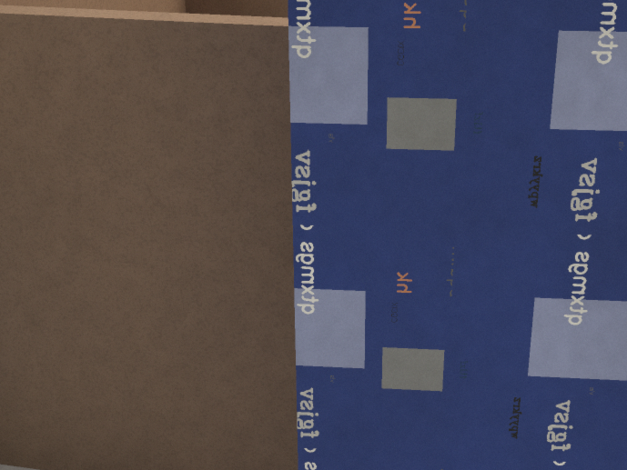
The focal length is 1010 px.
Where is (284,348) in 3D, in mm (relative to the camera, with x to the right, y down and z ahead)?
(-12, 48, 425)

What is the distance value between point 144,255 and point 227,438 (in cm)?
9.4

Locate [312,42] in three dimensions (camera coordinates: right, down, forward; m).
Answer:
(0.000, -0.053, 0.278)

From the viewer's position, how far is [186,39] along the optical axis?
37.7 cm

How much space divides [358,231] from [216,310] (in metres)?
0.139

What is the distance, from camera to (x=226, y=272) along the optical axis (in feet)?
1.363

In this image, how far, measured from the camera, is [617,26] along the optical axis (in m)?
0.267

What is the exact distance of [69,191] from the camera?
1.365ft

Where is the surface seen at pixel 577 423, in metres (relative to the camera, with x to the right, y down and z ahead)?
(0.084, 0.060, 0.321)

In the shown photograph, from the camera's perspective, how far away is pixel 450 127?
11.18 inches

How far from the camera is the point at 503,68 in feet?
0.903

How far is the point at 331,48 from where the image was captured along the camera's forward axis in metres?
0.278

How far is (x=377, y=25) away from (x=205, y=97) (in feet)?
0.412

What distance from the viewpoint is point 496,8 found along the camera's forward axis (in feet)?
0.881

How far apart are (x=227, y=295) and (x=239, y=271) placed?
1.3cm

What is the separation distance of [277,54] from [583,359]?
15.5cm

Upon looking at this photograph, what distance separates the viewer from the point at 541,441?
0.326 meters
